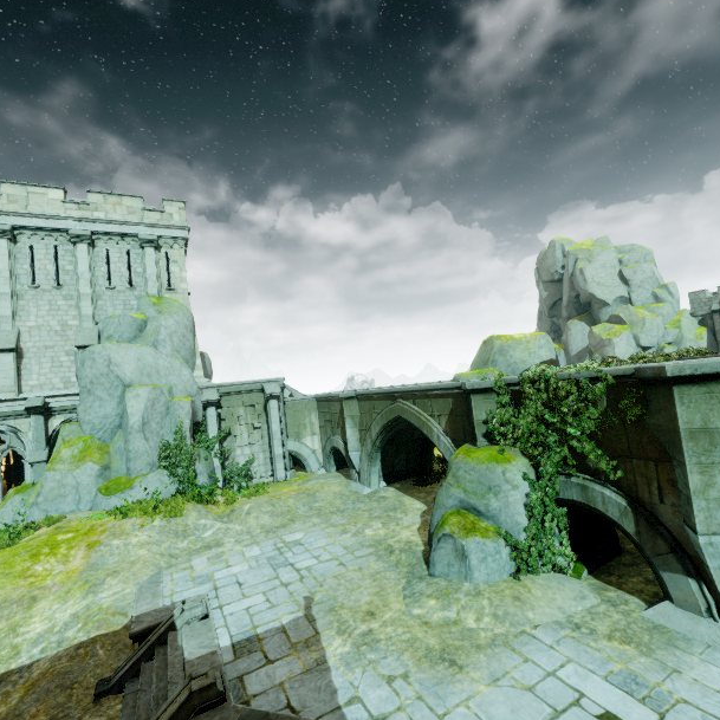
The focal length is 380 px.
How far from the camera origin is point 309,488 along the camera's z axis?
20001 mm

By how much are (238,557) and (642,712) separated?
10.9 metres

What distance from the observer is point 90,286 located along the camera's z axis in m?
19.5

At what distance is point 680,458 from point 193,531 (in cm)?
1558

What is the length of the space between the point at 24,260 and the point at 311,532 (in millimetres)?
19210

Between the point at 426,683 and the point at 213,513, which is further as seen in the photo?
the point at 213,513

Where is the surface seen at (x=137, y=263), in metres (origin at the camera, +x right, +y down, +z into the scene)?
(-12.33, -5.34, 20.88)

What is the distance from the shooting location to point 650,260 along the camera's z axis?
131 feet

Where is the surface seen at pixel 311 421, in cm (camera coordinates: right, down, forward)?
(-311, 397, 2410)

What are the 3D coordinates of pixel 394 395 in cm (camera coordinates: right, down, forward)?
(144, 153, 1602)

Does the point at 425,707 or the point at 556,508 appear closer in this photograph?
the point at 425,707

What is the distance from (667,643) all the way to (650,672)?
0.94 meters

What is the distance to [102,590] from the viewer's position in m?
11.0

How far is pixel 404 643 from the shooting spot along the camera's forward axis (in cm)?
758

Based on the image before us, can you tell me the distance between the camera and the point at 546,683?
6.28 m

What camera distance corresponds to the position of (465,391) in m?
12.2

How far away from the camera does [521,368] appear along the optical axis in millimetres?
14396

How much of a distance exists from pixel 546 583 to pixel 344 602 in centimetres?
482

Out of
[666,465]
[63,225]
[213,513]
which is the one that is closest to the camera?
[666,465]

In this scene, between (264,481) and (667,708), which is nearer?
(667,708)

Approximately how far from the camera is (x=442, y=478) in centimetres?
1868

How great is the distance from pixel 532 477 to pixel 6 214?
25320 mm

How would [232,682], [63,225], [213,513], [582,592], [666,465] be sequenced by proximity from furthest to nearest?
[63,225] → [213,513] → [582,592] → [666,465] → [232,682]
